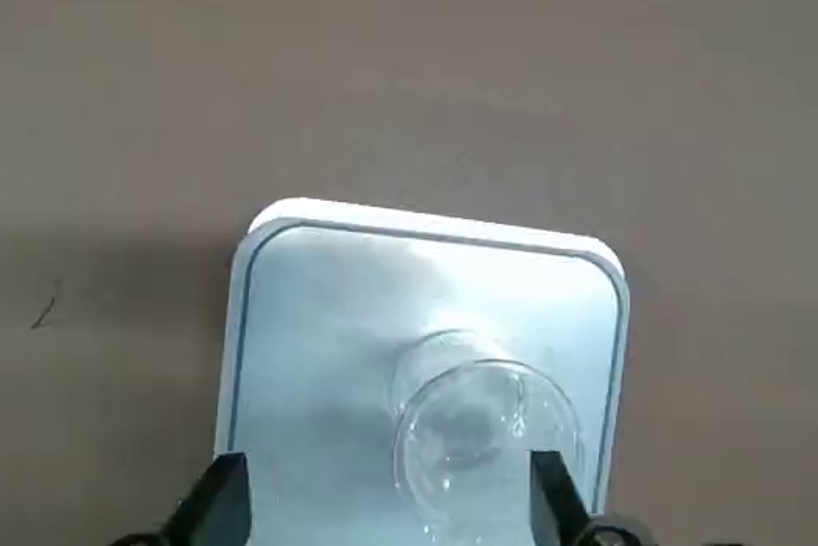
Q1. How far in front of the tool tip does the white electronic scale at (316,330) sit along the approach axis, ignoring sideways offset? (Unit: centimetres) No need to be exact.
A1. 6 centimetres.

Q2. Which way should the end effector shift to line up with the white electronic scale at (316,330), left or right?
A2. I'd say left.

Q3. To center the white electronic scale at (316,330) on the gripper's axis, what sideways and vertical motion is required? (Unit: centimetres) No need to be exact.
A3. Go 3 centimetres left and 2 centimetres up.

